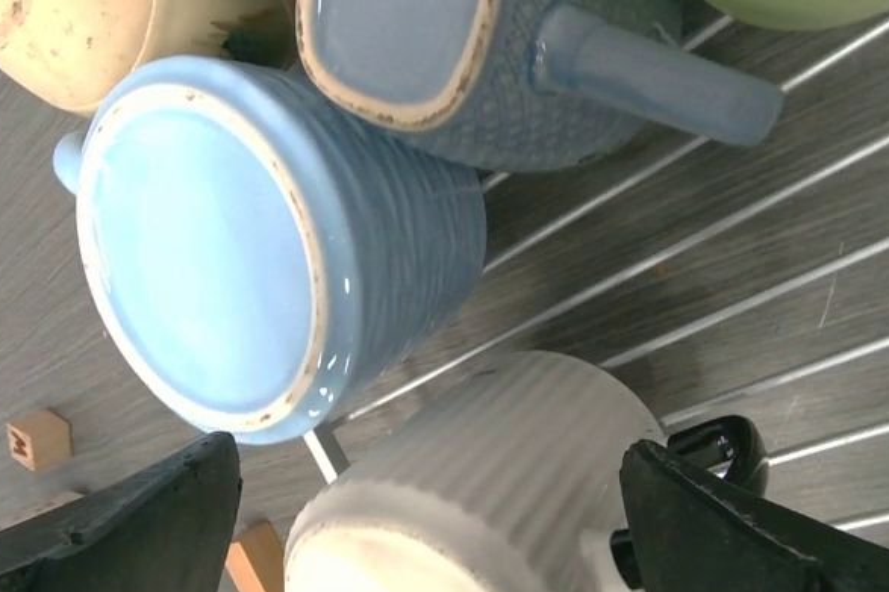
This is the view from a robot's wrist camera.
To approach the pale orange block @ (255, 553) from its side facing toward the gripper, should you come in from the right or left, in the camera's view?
right
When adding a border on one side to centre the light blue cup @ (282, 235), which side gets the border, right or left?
left
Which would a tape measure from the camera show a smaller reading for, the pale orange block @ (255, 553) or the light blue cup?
the light blue cup
